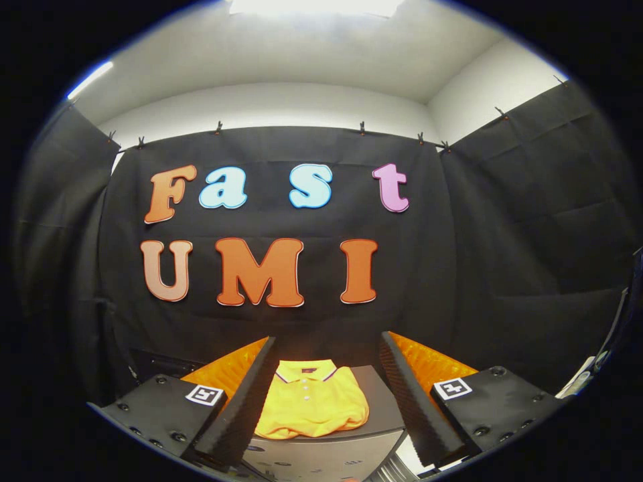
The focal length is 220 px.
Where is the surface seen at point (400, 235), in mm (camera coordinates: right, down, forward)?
(416, -37, 1103)

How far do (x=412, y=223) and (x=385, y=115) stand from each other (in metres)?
1.466

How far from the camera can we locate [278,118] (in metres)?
1.507

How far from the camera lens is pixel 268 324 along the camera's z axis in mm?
895

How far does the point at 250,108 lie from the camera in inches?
58.41

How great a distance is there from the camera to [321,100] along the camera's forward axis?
1.656 metres

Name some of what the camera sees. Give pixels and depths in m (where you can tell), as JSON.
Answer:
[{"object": "bright ceiling light", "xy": [314, 5]}, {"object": "folded yellow polo shirt", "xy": [312, 406], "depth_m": 0.350}]

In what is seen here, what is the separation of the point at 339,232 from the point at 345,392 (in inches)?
31.25

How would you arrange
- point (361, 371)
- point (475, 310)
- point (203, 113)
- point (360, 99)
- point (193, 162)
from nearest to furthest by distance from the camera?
1. point (361, 371)
2. point (475, 310)
3. point (193, 162)
4. point (203, 113)
5. point (360, 99)

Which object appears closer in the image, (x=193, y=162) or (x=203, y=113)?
(x=193, y=162)

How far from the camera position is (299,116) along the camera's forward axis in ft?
5.089

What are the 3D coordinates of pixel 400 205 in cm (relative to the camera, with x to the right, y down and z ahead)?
(43.0, -22.9, 113.9)

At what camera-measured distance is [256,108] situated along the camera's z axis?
4.903 ft

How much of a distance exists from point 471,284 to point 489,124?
1.108m

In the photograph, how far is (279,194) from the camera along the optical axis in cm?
105.7

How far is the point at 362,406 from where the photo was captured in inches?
13.35

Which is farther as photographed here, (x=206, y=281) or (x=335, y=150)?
(x=335, y=150)

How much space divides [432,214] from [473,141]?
63.5cm
